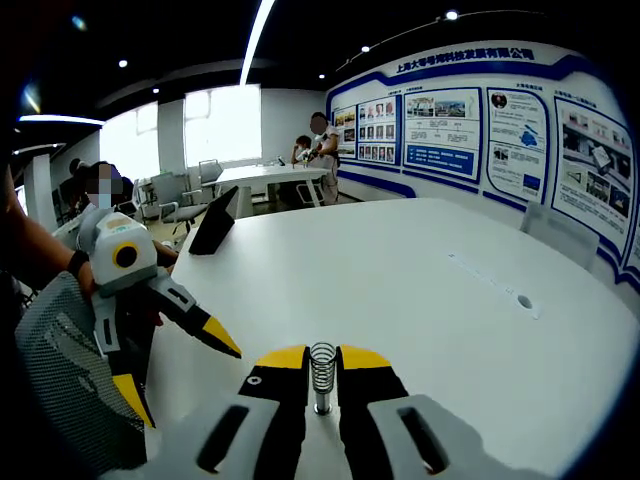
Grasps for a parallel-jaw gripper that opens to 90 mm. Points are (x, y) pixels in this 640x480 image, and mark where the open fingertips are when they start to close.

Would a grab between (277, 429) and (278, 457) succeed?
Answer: No

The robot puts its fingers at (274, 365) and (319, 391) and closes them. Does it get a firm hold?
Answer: No

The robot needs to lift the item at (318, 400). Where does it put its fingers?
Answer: [[296, 388], [349, 420]]

